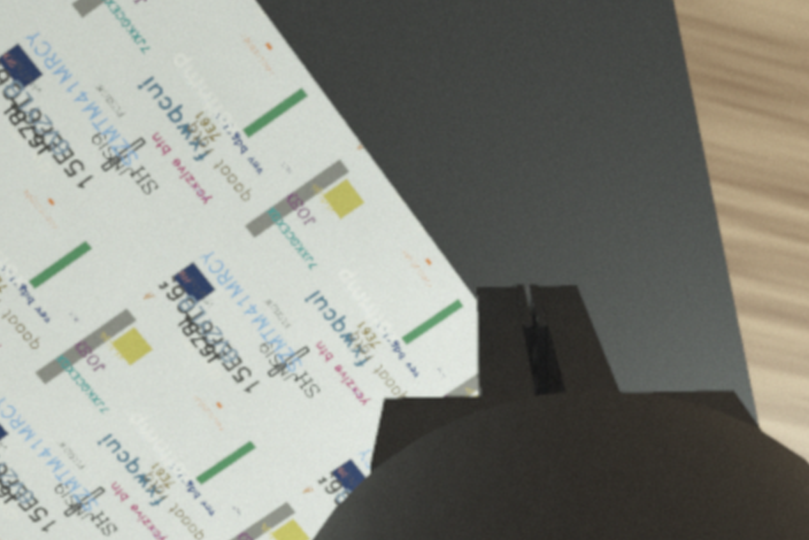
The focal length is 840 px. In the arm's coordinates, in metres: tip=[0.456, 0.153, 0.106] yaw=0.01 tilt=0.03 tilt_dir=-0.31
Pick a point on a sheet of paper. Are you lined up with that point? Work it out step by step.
Sheet of paper: at (66, 261)
Where the gripper would land: (496, 218)
Error right in the picture ≈ -0.120 m
Error up in the picture ≈ -0.010 m
Picture right, in the arm's axes = (cos(yaw), sin(yaw)) = (cos(0.01), sin(0.01)) = (1.000, 0.010)
Picture up, in the arm's axes = (-sin(yaw), cos(yaw)) = (-0.010, 1.000)
Move = error right × picture right + error up × picture up = -0.120 × (1.000, 0.010) + (-0.010) × (-0.010, 1.000) = (-0.120, -0.011) m
Goal = tip + move = (0.456, 0.153) + (-0.120, -0.011) = (0.336, 0.142) m
Length of the move = √((-0.120)² + (-0.011)²) = 0.121 m
Lined up (within 0.02 m)? 0.121 ≥ 0.02, so no
